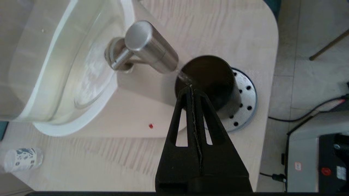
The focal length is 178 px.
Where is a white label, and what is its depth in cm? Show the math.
Pixel: (22, 159)
Edge pixels: (21, 148), (22, 170)
Size in the image = sqrt((22 - 21)^2 + (170 - 148)^2) = 22 px
Real size: about 6.7 cm
Depth = focal length * real size / size in the image = 178 * 6.7 / 22 = 54.2 cm
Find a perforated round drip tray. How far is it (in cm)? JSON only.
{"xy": [246, 95], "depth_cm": 30.3}
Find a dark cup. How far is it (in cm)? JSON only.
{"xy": [209, 79], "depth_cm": 21.7}
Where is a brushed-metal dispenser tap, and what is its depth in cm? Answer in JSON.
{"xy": [149, 46], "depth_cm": 12.8}
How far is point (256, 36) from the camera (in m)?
0.366
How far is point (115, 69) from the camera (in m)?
0.175
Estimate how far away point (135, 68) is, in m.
0.200
